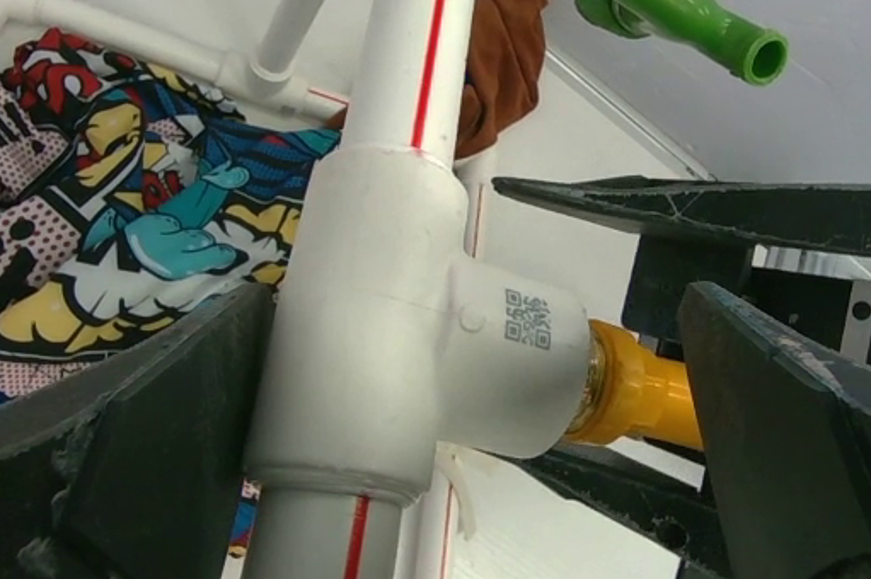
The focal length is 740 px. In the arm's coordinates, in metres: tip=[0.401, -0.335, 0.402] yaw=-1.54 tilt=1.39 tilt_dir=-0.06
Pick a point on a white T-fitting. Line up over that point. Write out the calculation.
White T-fitting: pixel (382, 300)
Spot straight below the gripper: (475, 291)
Offset right in the picture ≈ -0.022 m
Offset up in the picture ≈ -0.008 m
Picture right, in the arm's axes = (cos(yaw), sin(yaw)) = (cos(-1.54), sin(-1.54)) = (0.031, -1.000)
Picture up, in the arm's axes = (-sin(yaw), cos(yaw)) = (1.000, 0.031)
Move = offset right · picture right + offset up · picture up = -0.022 · (0.031, -1.000) + (-0.008) · (1.000, 0.031) = (-0.009, 0.022) m
Goal = tip + move = (0.401, -0.335) + (-0.009, 0.022) = (0.392, -0.313) m
Distance to move = √((-0.009)² + 0.022²) = 0.024 m
Lined up to begin with (within 0.02 m)? 0.024 ≥ 0.02, so no
